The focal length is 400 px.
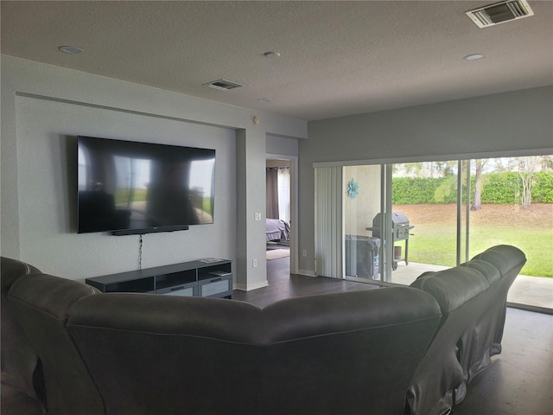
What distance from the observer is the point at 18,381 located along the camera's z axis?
8.27 ft

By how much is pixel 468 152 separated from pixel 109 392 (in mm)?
4801

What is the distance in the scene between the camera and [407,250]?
5.75 metres

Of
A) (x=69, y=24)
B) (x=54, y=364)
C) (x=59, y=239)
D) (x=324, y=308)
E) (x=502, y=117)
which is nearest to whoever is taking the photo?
(x=324, y=308)

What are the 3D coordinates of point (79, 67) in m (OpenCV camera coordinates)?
(-1.85, -1.32, 3.74)

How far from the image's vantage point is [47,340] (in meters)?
1.91

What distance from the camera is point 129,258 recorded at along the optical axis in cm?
450

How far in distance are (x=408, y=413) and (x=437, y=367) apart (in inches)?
15.0

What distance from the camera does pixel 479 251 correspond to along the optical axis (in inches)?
200

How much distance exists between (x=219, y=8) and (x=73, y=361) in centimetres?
219

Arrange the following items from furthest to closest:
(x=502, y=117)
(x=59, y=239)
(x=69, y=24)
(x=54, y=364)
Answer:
(x=502, y=117)
(x=59, y=239)
(x=69, y=24)
(x=54, y=364)

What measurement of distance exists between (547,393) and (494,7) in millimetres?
2608

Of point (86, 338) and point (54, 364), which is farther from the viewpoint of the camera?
point (54, 364)

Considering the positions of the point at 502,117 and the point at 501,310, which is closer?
the point at 501,310

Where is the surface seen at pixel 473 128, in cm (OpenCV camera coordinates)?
(247, -99, 498)

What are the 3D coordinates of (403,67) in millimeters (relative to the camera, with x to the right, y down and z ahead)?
(1203, -1326, 3787)

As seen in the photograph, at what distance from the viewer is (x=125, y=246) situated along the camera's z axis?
4473 millimetres

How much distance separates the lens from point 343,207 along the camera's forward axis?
250 inches

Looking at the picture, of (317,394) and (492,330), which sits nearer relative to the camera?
(317,394)

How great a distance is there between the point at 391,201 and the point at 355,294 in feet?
14.6

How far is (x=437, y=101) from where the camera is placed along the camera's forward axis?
17.1 ft

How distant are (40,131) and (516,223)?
17.5ft

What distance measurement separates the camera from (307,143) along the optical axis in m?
6.71
